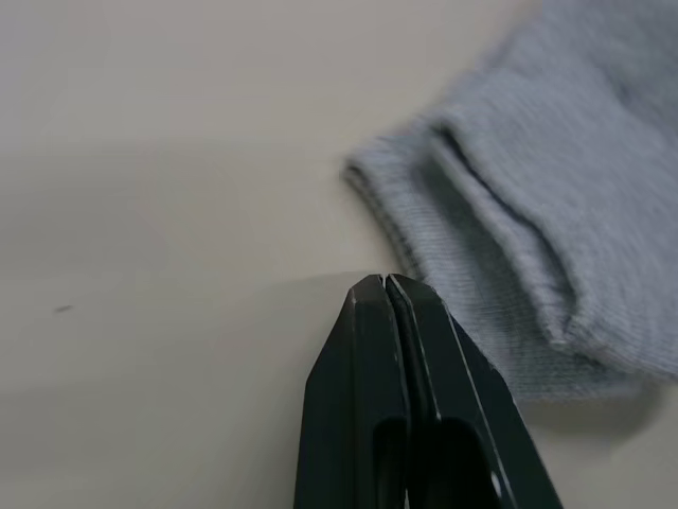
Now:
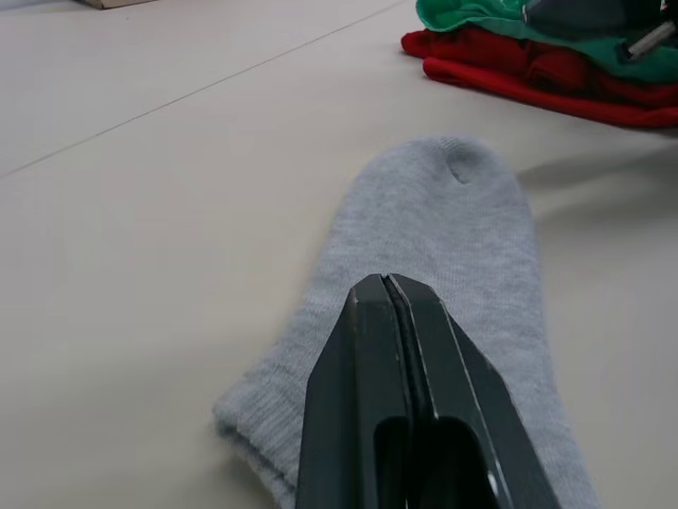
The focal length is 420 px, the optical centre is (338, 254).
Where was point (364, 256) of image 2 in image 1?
[525, 97]
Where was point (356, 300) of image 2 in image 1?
on the gripper
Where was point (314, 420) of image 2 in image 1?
on the gripper
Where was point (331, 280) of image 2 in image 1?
[495, 123]
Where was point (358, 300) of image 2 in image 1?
on the gripper
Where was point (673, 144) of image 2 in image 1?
out of view
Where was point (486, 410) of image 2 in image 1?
on the gripper
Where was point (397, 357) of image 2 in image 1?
on the gripper
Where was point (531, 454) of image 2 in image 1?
on the gripper
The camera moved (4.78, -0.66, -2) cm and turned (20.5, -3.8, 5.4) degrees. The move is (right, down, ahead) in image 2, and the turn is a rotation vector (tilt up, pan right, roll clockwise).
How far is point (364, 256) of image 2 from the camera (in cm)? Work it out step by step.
Same point in image 1: (525, 97)
Lens distortion: small
Corrected for the turn = (525, 97) rotated by (-20.5, 3.8, -5.4) degrees = (536, 235)
Parallax in x = 536 - 364 = 172 px
Pixels from centre = 536 - 338 = 198 px
Depth = (focal length × move right - pixels from centre × move ahead) / parallax = (420 × 4.78 - 198 × (-2)) / 172 = (2007.6 - (-396)) / 172 = 2403.6 / 172 = 14.0 cm
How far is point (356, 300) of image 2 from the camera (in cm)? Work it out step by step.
Same point in image 1: it moves with the camera, so can't triangulate
Depth by eye ≈ 7.5 cm
